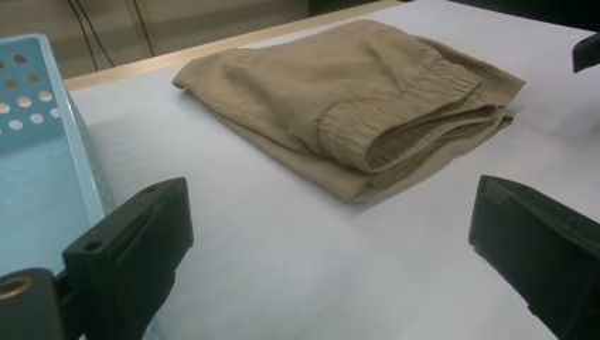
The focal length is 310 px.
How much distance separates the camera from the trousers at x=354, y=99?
roughly 25 centimeters
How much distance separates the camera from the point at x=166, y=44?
roughly 140 centimeters
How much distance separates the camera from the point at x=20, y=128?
roughly 26 centimeters
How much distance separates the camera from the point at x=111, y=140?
roughly 28 centimeters
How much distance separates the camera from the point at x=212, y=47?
roughly 49 centimeters
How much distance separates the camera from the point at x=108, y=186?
roughly 22 centimeters
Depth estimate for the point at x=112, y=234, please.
roughly 6 centimeters
